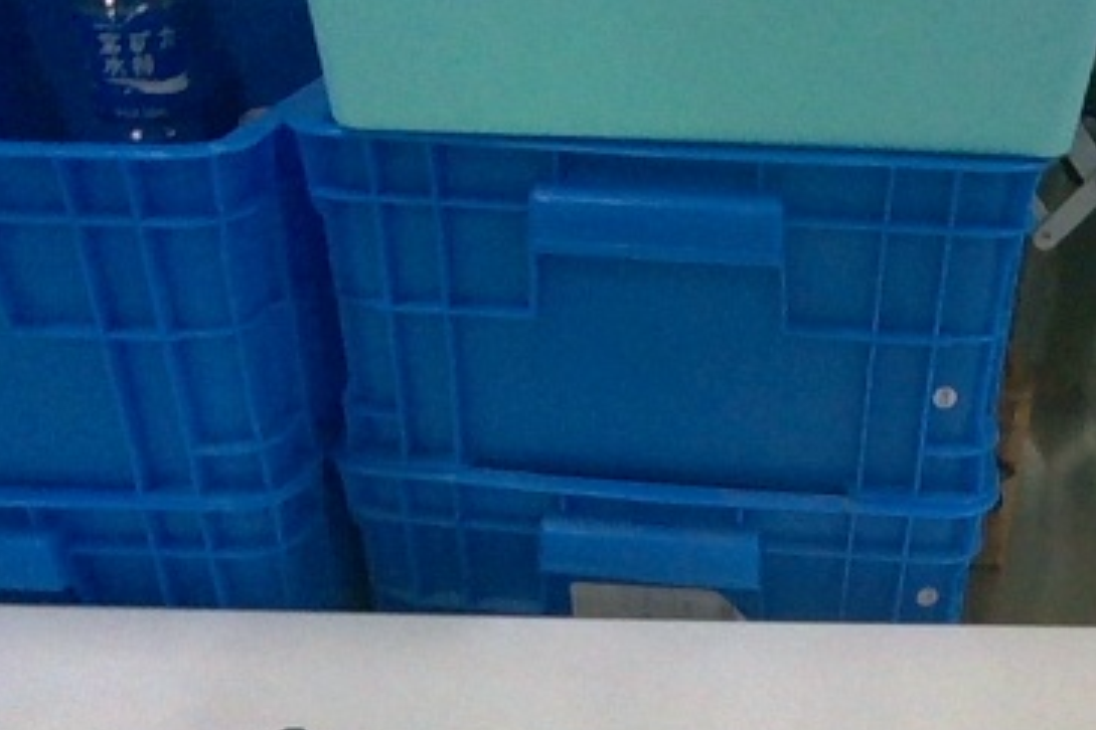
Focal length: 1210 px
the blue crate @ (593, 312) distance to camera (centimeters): 52
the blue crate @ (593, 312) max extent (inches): 11
